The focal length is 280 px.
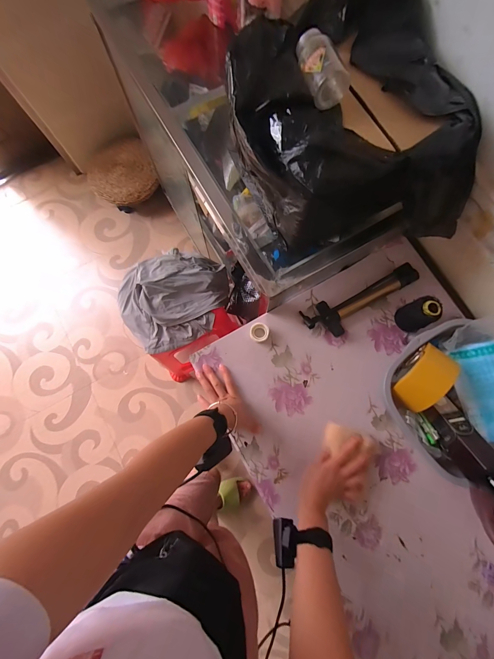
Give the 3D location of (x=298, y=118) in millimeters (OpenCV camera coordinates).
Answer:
(76, -313, 418)

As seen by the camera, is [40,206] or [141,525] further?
[40,206]

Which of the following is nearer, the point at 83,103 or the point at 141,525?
the point at 141,525

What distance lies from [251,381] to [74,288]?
1.237 m

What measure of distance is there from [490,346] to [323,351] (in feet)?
0.989

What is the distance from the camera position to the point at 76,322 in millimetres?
1372

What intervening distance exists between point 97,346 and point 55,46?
1.235 m

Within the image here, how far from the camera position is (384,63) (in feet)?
1.434

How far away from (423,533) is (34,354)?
1.575 meters

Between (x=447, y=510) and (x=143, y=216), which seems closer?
(x=447, y=510)

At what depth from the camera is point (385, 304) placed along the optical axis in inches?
25.65

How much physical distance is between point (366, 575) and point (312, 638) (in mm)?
262

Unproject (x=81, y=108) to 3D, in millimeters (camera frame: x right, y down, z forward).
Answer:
(-790, -1052, 1343)

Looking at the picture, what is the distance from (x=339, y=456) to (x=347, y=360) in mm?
203

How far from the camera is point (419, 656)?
1.697ft

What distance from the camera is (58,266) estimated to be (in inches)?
57.98

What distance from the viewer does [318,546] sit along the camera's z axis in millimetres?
440

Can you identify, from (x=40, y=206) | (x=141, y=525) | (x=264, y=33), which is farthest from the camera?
(x=40, y=206)

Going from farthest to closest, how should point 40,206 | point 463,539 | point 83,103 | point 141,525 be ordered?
point 40,206
point 83,103
point 463,539
point 141,525

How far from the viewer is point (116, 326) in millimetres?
1478

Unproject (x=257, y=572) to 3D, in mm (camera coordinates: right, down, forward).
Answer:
(41, 944, 1095)

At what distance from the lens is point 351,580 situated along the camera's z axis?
1.790 ft

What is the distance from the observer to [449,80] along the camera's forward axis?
1.432ft
